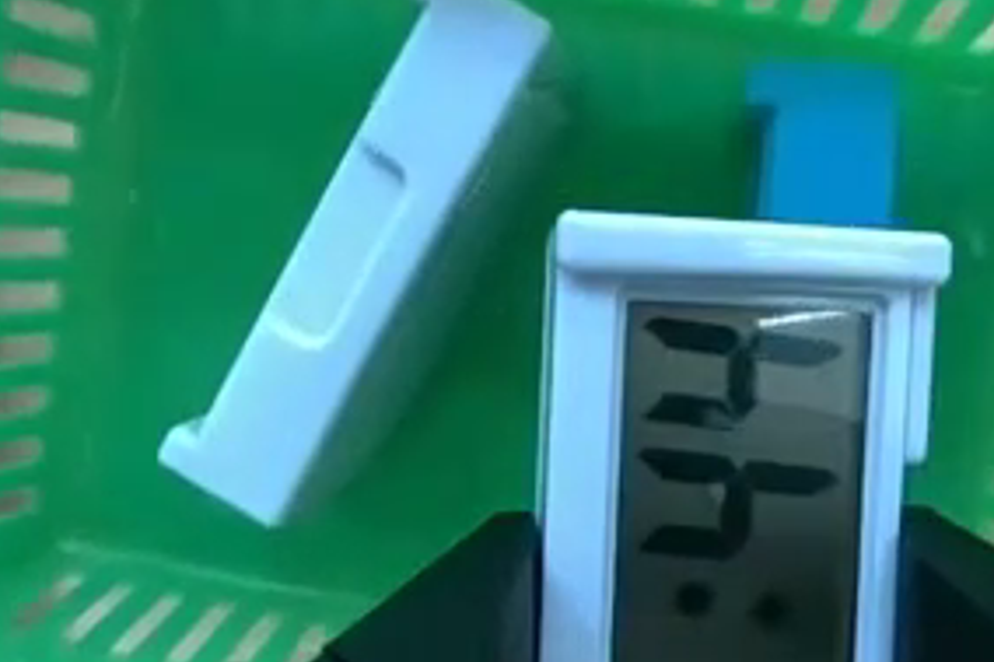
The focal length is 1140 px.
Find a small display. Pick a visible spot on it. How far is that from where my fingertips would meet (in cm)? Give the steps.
Where the fingertips would meet: pixel (720, 551), depth ≈ 11.0 cm
Small display: pixel (740, 373), depth ≈ 9.4 cm
Ahead = object depth - fingertip depth = 9.4 - 11.0 = -1.6 cm
Right of the fingertips ≈ 0.0 cm
Down from the fingertips ≈ -1.7 cm
Distance = √(ahead² + right² + down²) = √((-1.6)² + 0.0² + (-1.7)²) = 2.3 cm
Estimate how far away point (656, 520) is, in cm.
9.3
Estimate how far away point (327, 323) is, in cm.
11.9
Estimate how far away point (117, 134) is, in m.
0.15
